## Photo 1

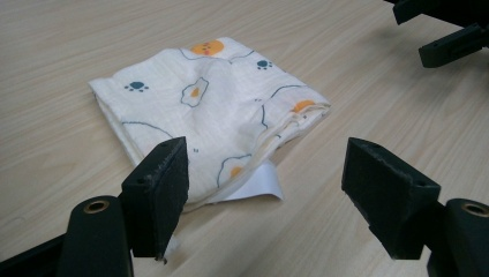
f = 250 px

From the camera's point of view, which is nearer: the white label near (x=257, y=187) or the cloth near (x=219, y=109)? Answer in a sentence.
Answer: Of the white label near (x=257, y=187) and the cloth near (x=219, y=109), the camera is closer to the white label.
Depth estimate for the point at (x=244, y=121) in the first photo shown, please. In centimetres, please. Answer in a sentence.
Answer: Seen from the camera, the point at (x=244, y=121) in the first photo shown lies at a depth of 18.3 centimeters.
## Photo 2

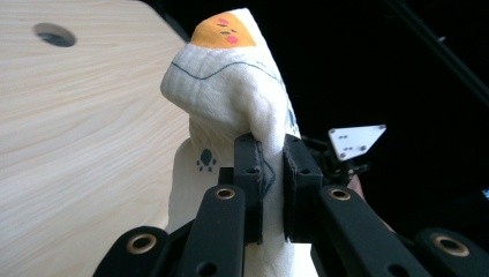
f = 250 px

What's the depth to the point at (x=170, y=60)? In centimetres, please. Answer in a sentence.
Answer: The point at (x=170, y=60) appears at a camera distance of 48.7 centimeters.
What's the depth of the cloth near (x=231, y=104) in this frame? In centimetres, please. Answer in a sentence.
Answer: The cloth near (x=231, y=104) has a depth from the camera of 9.8 centimeters.
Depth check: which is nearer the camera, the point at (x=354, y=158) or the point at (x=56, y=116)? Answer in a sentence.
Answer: The point at (x=354, y=158) and the point at (x=56, y=116) differ in depth, and the closer of them is the point at (x=56, y=116).
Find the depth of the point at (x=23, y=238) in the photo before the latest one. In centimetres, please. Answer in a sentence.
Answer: The camera's distance to the point at (x=23, y=238) in the photo before the latest one comes out to 14.1 centimeters.
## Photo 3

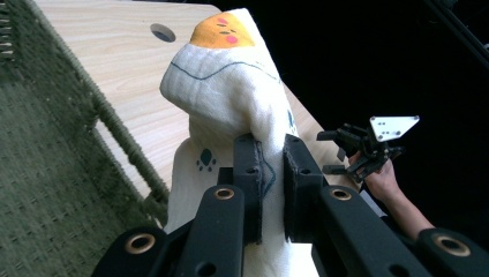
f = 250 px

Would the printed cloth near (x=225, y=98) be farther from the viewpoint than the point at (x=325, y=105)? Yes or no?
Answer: No.
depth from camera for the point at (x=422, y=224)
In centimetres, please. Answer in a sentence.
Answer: In camera coordinates, the point at (x=422, y=224) has a depth of 50.3 centimeters.
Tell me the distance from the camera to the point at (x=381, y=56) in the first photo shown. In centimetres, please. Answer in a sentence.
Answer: The point at (x=381, y=56) in the first photo shown appears at a camera distance of 27.9 centimeters.
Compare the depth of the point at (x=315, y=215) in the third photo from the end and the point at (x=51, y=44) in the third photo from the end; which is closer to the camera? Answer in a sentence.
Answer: Looking at the point at (x=315, y=215) in the third photo from the end and the point at (x=51, y=44) in the third photo from the end, what sits nearer the lens is the point at (x=315, y=215) in the third photo from the end.
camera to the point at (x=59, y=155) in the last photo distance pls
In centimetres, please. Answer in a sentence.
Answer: The distance between the lens and the point at (x=59, y=155) in the last photo is 26.1 centimeters.
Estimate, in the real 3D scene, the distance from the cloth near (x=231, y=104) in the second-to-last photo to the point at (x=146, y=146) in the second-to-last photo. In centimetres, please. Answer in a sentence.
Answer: The cloth near (x=231, y=104) in the second-to-last photo and the point at (x=146, y=146) in the second-to-last photo sit about 27.8 centimeters from each other.
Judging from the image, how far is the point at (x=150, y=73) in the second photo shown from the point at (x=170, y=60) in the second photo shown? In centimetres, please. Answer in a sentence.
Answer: Measured point to point, the point at (x=150, y=73) in the second photo shown and the point at (x=170, y=60) in the second photo shown are 6.9 centimeters apart.
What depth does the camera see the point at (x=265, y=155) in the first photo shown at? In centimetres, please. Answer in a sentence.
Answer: From the look of it, the point at (x=265, y=155) in the first photo shown is 17.1 centimeters from the camera.
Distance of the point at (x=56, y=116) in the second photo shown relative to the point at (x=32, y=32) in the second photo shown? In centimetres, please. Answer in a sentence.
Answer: The vector from the point at (x=32, y=32) in the second photo shown to the point at (x=56, y=116) in the second photo shown has a length of 14.4 centimeters.
